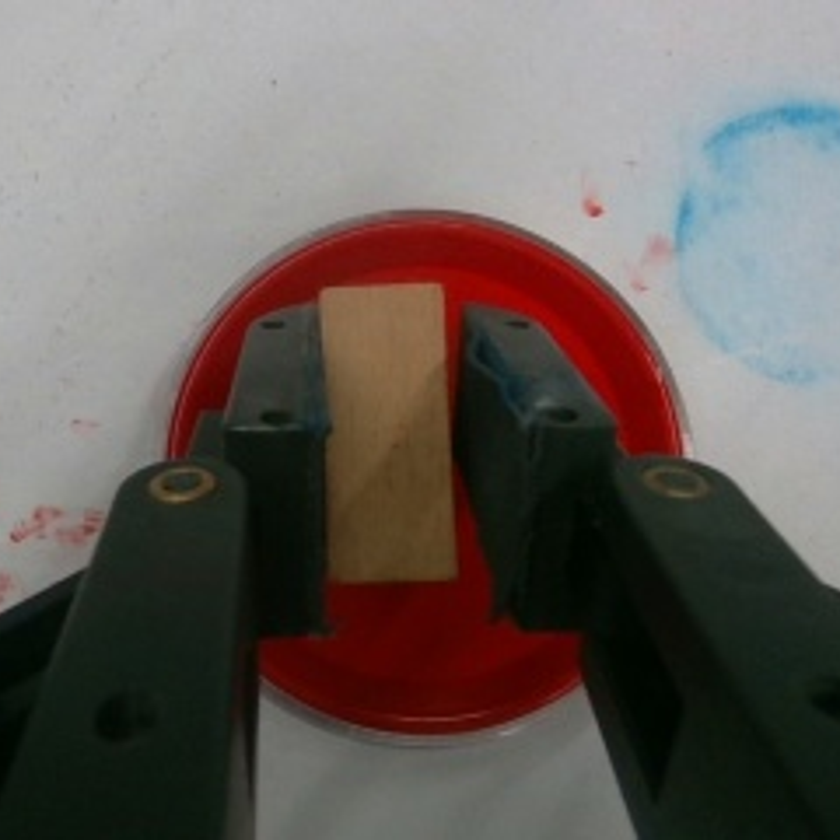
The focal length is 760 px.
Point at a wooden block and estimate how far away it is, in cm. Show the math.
Pixel: (390, 463)
Opposite edges: (382, 289), (394, 579)
Size in pixels = sqrt((394 - 382)**2 + (579 - 289)**2) = 290 px
Real size ~ 3.8 cm
Depth = focal length * real size / size in pixels = 760 * 3.8 / 290 = 10.0 cm
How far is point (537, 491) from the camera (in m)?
0.08
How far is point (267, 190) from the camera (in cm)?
13.4
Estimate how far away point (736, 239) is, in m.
0.13
